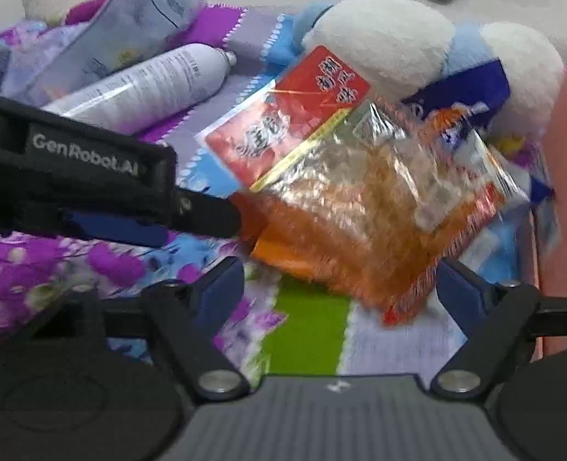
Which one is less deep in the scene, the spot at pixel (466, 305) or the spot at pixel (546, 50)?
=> the spot at pixel (466, 305)
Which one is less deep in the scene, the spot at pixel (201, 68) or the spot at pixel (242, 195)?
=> the spot at pixel (242, 195)
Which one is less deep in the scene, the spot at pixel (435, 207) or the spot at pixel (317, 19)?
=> the spot at pixel (435, 207)
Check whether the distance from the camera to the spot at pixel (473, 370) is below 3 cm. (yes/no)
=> no
